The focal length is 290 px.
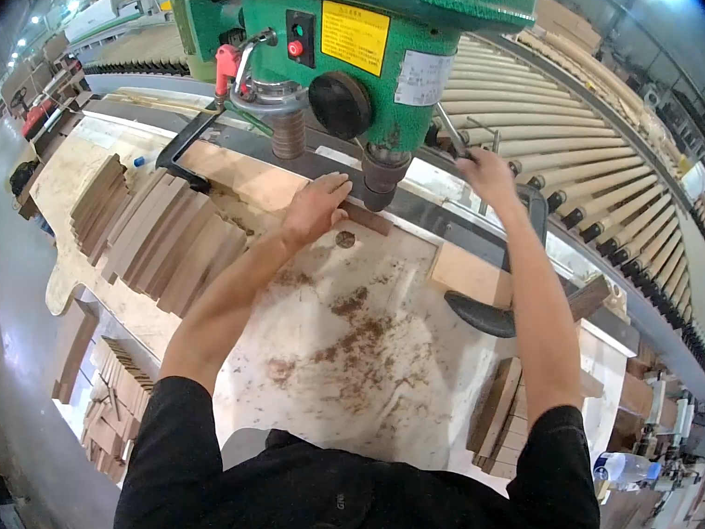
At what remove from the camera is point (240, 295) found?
0.346 meters

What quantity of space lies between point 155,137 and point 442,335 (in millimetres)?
833

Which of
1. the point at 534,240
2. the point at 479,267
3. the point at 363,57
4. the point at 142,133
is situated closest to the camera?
the point at 363,57

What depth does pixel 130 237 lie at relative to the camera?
335 millimetres

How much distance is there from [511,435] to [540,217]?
41.3cm

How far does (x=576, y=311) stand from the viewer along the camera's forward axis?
1.483 ft

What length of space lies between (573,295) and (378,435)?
46.9cm

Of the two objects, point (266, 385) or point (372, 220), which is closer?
point (266, 385)

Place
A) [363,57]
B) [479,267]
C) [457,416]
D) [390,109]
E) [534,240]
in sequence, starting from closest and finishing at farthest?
1. [363,57]
2. [390,109]
3. [534,240]
4. [457,416]
5. [479,267]

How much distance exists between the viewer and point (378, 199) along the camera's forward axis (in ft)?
1.428

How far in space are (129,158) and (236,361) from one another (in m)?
0.650

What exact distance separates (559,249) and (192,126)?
37.19 inches

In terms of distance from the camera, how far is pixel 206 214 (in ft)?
1.334

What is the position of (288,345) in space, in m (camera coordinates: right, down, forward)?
(-0.104, 0.130, 0.439)

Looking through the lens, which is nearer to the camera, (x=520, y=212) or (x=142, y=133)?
(x=520, y=212)

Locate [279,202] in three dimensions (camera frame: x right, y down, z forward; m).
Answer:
(-0.133, -0.114, 0.501)

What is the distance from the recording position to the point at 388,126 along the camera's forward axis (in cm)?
27.5

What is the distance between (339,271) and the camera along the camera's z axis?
0.488 m

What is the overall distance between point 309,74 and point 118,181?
1.605ft

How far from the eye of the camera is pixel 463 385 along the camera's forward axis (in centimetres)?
43.1

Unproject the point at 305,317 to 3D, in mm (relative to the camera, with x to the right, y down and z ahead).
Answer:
(-78, 87, 457)

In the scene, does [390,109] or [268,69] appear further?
[268,69]

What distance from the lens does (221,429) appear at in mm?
374
